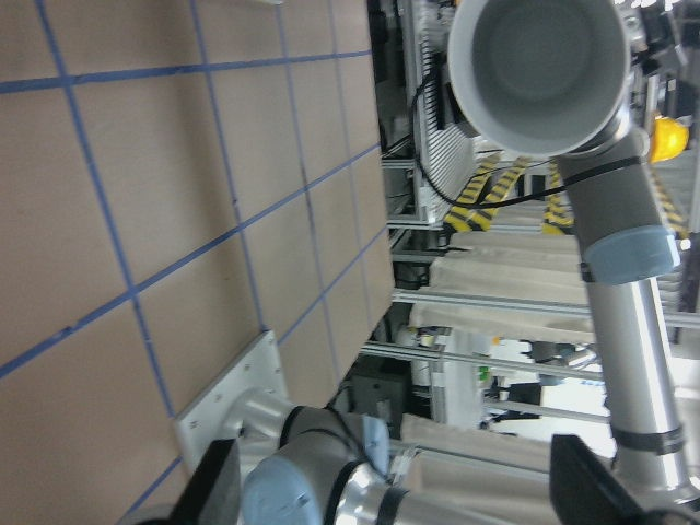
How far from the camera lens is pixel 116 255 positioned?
1.720 feet

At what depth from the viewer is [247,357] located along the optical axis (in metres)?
0.715

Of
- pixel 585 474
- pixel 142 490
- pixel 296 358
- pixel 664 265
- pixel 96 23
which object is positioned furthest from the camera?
pixel 296 358

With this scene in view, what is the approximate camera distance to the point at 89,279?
499 mm

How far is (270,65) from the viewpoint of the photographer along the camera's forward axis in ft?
2.348

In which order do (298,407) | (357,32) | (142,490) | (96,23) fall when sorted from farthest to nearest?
(357,32)
(298,407)
(142,490)
(96,23)

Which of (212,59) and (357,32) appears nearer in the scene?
(212,59)

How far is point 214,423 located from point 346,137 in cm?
54.0

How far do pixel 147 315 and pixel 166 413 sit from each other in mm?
127

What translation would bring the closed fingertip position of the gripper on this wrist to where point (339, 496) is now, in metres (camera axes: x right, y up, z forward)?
(-0.026, -0.164, 0.319)

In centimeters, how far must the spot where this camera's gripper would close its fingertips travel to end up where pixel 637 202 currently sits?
37.3

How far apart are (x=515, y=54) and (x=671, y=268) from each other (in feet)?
0.765

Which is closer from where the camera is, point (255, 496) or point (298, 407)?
point (255, 496)

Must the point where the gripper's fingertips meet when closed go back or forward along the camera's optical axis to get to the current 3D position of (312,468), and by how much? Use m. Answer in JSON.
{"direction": "forward", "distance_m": 0.331}

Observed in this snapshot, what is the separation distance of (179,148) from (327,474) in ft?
1.287

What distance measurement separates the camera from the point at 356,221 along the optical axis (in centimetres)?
98.4

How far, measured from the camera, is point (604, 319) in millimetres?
483

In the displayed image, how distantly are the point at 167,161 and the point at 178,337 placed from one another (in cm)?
20.8

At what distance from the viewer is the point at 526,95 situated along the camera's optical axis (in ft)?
1.192

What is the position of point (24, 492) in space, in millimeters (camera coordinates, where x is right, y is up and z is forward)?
(-303, -212, 460)

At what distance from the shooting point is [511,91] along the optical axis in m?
0.365

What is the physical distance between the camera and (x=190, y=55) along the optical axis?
587mm

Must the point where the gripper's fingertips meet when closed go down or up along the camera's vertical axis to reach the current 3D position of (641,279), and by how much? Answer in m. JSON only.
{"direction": "up", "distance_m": 0.043}

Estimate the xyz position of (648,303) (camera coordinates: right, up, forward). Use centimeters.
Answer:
(26.9, -3.8, 46.4)

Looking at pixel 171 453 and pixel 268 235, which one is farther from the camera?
pixel 268 235

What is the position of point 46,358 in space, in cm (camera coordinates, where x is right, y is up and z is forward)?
(-28.6, -9.0, 46.8)

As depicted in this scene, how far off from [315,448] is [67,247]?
1.019 ft
